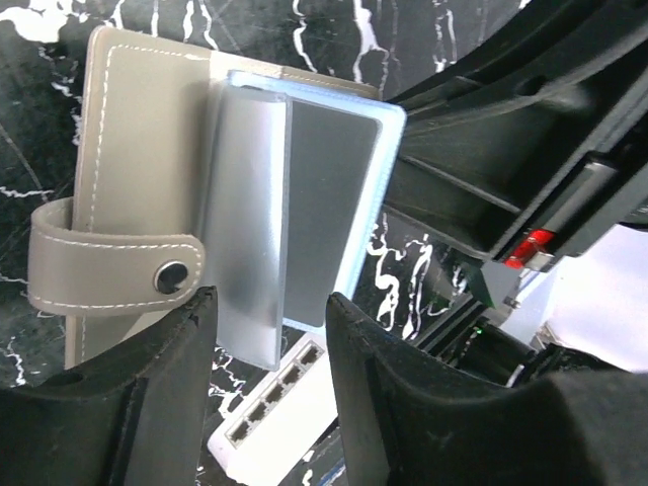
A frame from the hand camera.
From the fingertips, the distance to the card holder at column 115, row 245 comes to 0.06 m.
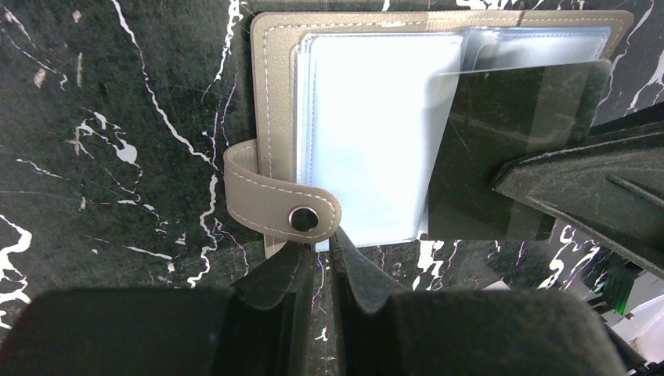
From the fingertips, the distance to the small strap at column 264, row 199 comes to 0.05 m.
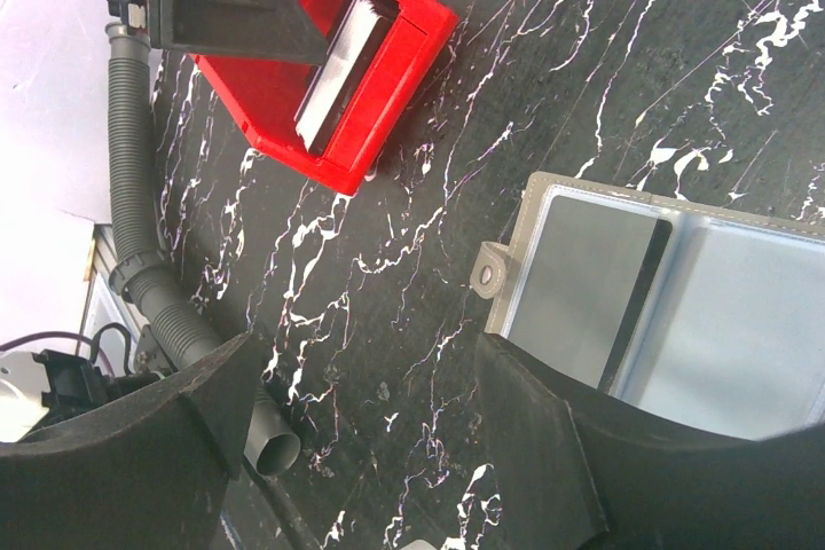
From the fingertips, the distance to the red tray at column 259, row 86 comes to 0.25 m.
